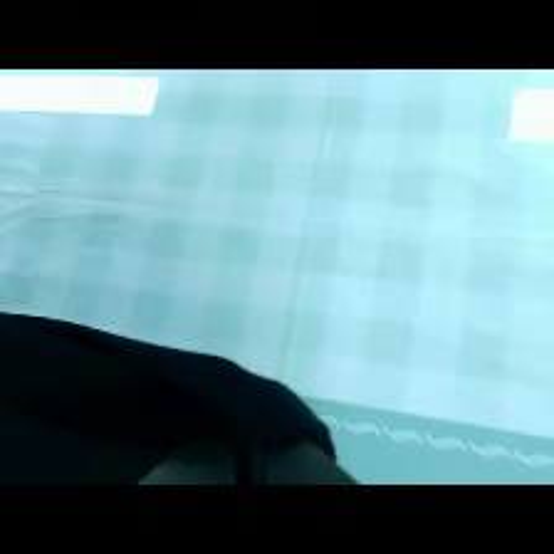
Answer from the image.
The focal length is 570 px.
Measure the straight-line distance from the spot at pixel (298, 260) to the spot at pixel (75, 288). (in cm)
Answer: Looks like 24.0cm.
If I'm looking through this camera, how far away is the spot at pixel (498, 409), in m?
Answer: About 0.491m from the camera.
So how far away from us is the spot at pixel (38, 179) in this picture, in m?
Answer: About 0.658m from the camera.
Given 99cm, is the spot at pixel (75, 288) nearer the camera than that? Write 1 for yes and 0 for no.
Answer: 1
